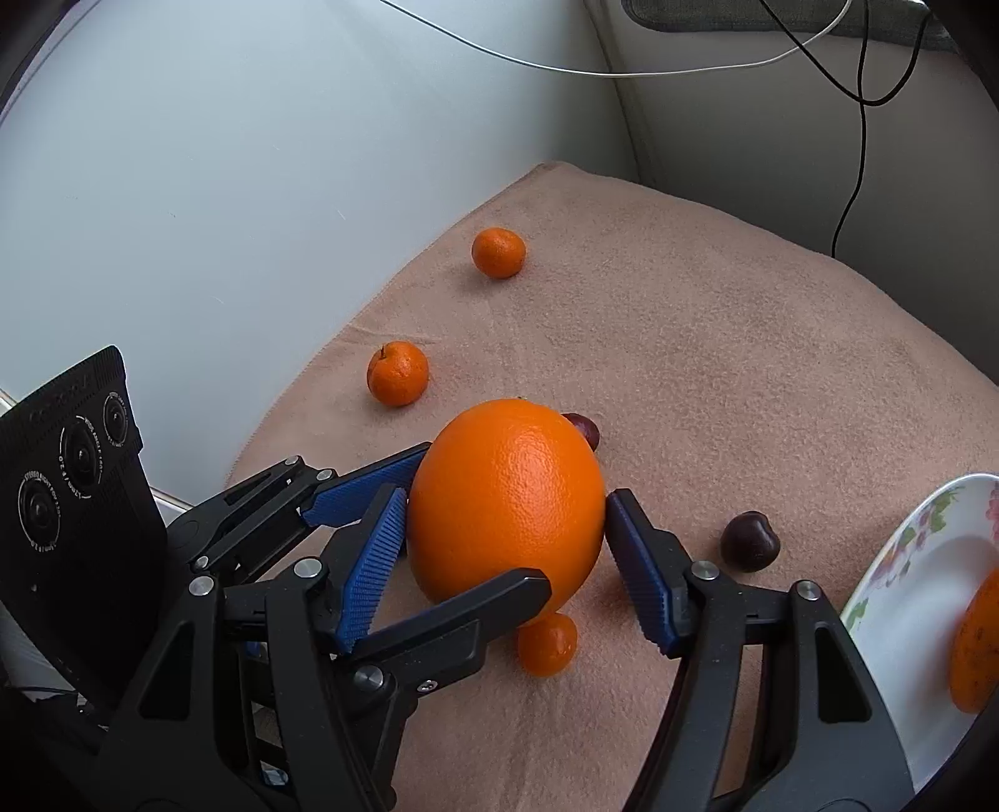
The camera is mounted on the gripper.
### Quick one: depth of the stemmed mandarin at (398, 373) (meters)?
0.224 m.

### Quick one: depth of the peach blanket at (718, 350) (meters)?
0.172 m.

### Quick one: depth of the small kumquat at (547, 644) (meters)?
0.124 m.

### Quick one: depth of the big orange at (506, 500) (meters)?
0.098 m.

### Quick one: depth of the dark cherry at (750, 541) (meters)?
0.114 m.

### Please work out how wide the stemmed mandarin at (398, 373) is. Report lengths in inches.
1.6 in.

